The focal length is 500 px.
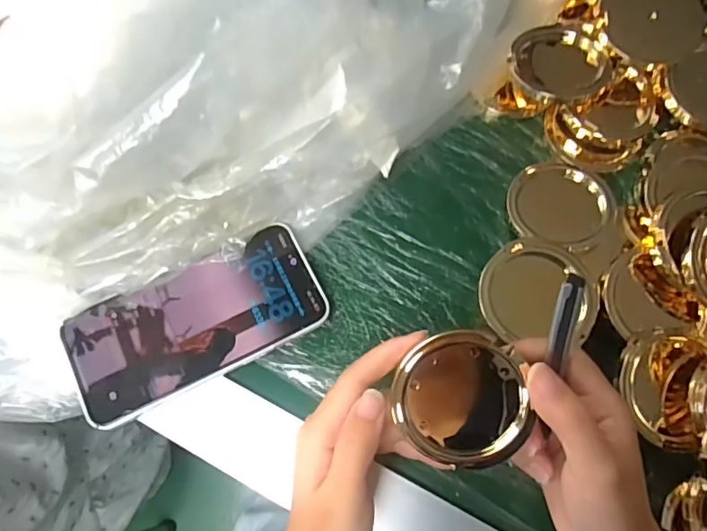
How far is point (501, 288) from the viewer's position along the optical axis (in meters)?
0.317

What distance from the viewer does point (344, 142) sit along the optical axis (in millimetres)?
323

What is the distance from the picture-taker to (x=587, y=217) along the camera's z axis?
35.6cm

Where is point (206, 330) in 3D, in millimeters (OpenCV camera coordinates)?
(-94, 42, 321)

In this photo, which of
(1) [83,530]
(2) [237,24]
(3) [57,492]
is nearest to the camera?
(2) [237,24]

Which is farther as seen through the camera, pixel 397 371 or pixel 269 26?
pixel 269 26

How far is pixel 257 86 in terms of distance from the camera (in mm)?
274

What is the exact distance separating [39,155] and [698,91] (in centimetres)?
42.2

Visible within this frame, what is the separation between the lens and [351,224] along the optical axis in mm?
360

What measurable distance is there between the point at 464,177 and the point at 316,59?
14.8 centimetres

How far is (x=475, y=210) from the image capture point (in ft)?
1.195

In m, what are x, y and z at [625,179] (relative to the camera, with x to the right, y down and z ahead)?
(0.203, -0.064, 0.375)

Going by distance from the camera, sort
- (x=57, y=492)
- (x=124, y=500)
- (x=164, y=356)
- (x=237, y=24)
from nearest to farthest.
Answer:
(x=237, y=24)
(x=164, y=356)
(x=57, y=492)
(x=124, y=500)

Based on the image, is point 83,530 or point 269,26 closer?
point 269,26

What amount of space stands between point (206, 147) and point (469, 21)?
0.541ft

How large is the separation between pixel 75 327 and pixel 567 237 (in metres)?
0.334

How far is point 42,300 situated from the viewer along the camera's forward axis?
12.53 inches

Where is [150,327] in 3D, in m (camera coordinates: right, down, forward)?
(-0.130, 0.040, 0.321)

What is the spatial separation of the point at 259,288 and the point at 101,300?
101mm

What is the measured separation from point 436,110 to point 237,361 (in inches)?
8.70

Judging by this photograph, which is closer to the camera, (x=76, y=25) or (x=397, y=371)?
(x=397, y=371)

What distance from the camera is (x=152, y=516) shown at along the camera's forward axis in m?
0.969

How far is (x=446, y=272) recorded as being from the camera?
1.152 ft
